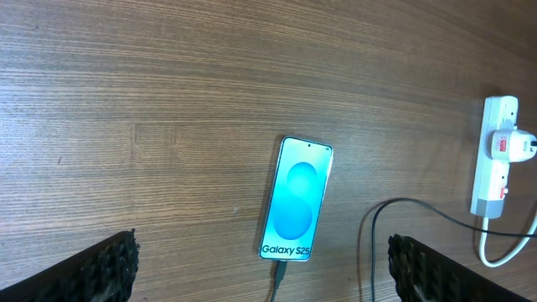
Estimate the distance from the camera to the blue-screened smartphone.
32.4 cm.
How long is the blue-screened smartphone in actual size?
14.5 cm.
